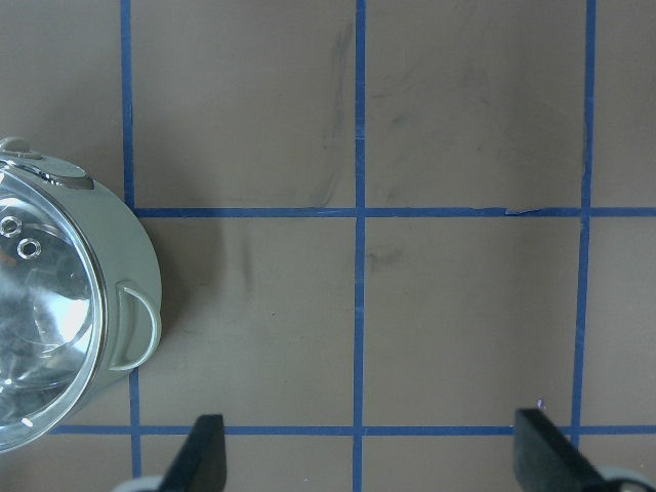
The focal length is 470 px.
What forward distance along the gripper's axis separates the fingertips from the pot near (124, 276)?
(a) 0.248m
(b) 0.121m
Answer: (a) 0.248m
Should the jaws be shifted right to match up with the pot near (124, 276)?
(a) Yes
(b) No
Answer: (b) No
